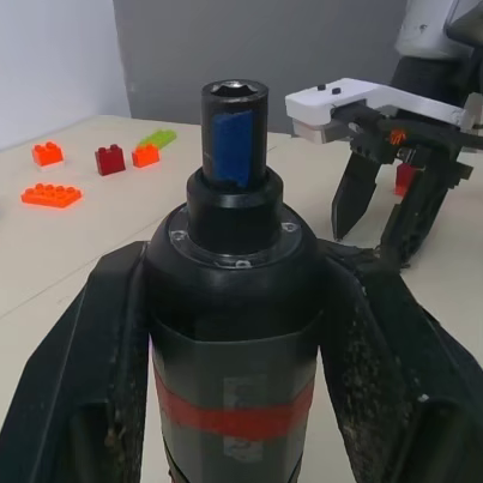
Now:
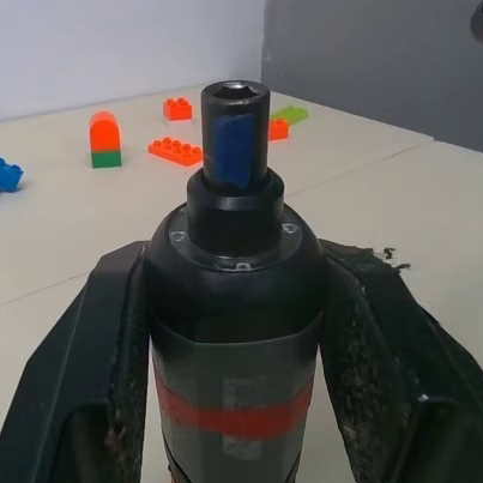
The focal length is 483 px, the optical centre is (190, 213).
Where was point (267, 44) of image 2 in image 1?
[128, 76]
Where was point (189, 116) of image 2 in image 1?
[61, 158]
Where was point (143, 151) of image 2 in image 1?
[16, 202]
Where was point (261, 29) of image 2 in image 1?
[118, 62]
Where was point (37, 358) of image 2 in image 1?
on the gripper
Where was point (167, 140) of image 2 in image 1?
[39, 186]
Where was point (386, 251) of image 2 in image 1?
hidden
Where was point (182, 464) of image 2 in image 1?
on the gripper
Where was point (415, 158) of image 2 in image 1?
[277, 157]
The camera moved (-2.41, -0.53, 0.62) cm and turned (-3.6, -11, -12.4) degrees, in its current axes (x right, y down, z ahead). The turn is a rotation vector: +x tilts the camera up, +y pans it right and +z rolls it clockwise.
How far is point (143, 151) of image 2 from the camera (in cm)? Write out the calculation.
Same point in image 1: (16, 202)
Lens distortion: small
With the camera's turn undone = (16, 202) rotated by (3.6, 11, 12.4) degrees = (123, 147)
Disparity in x = 123 - 143 = -20 px
Pixels from centre = 123 - 190 = -67 px
Depth = (focal length · move right - pixels from centre · move ahead) / disparity = (483 · (-2.41) - (-67) · 0.62) / (-20) = (-1164.03 - (-41.54)) / (-20) = -1122.49 / (-20) = 56.1 cm
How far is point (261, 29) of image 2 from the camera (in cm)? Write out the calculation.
Same point in image 1: (118, 62)
Lens distortion: small
With the camera's turn undone = (118, 62) rotated by (3.6, 11, 12.4) degrees = (248, 27)
Disparity in x = 248 - 261 = -13 px
Pixels from centre = 248 - 190 = 58 px
Depth = (focal length · move right - pixels from centre · move ahead) / disparity = (483 · (-2.41) - 58 · 0.62) / (-13) = (-1164.03 - 35.96) / (-13) = -1199.99 / (-13) = 92.3 cm
